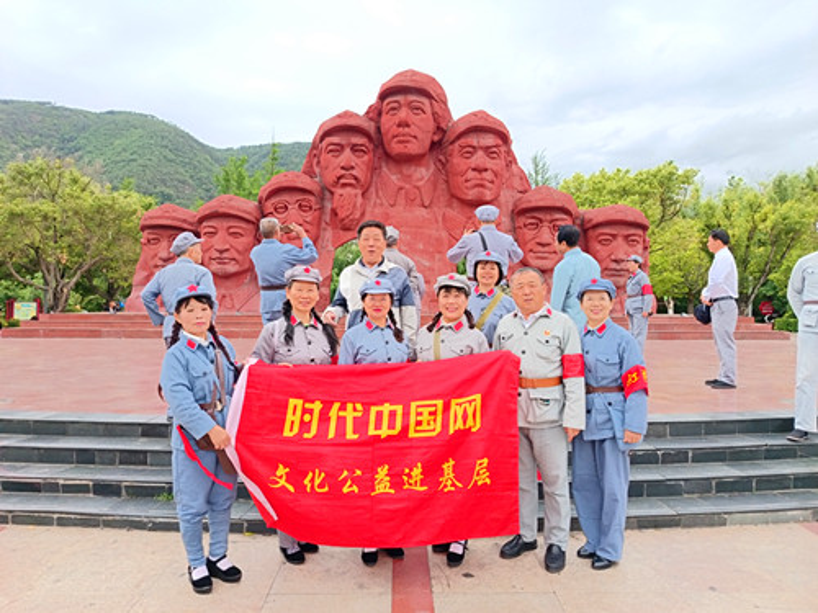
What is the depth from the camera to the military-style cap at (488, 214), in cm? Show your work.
Opposite edges: (474, 213), (499, 213)
Physical span parallel to the image plane ≈ 22.2 cm
Span in pixels = 499 - 474 = 25 px
Focal length ≈ 570 px
Distance = focal length · physical span / span in pixels = 570 · 22.2 / 25 = 506.2 cm
